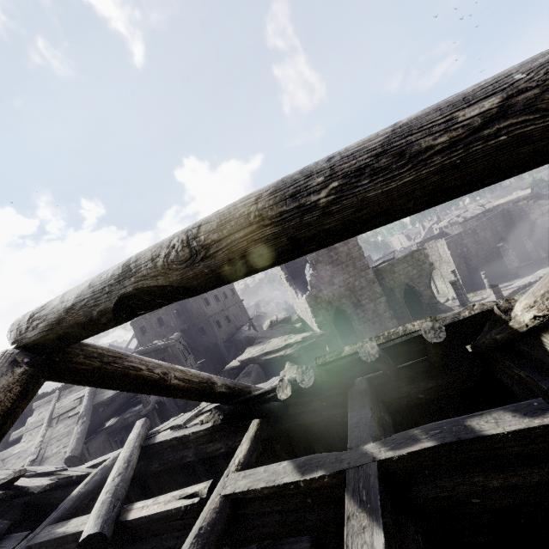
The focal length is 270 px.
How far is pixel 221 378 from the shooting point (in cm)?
477

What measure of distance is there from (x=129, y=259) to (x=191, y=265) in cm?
58

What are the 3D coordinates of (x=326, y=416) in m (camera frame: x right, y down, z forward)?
(1.12, 3.09, 6.00)

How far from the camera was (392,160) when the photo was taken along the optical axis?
1231 millimetres

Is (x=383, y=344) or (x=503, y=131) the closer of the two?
(x=503, y=131)

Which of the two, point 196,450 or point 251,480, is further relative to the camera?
point 196,450

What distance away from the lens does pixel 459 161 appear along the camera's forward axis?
45.4 inches

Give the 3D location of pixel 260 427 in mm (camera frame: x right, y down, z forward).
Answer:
(-280, 3085, 5547)

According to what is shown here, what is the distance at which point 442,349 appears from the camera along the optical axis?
3894 millimetres

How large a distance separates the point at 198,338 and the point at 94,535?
82.7 feet

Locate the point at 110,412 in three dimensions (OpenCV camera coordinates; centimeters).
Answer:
(-889, 749, 1486)

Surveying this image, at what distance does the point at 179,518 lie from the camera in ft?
14.1

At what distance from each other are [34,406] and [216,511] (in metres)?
18.3

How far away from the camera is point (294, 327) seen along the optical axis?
2617 cm

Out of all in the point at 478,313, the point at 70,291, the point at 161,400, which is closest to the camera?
the point at 70,291

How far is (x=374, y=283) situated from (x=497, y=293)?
9114 mm

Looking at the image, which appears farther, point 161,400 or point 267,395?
point 161,400

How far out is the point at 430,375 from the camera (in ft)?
17.8

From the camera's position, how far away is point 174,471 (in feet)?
24.4

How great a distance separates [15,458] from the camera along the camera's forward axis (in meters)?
12.9

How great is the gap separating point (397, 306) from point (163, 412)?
1945cm

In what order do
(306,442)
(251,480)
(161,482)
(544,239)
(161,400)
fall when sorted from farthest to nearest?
(544,239)
(161,400)
(161,482)
(306,442)
(251,480)

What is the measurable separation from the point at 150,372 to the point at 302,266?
24313 mm
